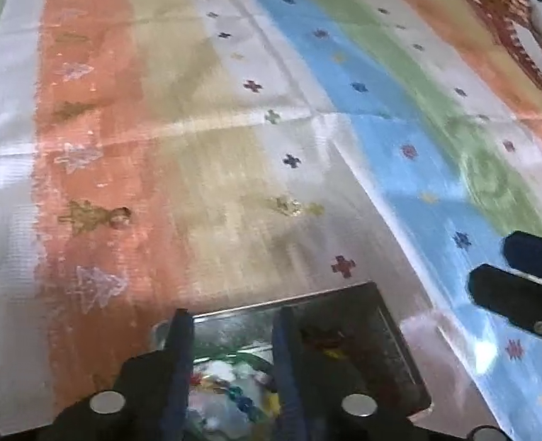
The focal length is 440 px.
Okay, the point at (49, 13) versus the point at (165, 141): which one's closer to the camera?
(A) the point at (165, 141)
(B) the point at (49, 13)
A
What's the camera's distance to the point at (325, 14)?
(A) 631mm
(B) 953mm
A
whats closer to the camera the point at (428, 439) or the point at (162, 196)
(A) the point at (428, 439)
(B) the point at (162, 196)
A
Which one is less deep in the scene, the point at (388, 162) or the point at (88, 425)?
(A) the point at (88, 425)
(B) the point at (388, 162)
A
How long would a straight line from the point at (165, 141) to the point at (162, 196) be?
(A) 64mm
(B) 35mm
A
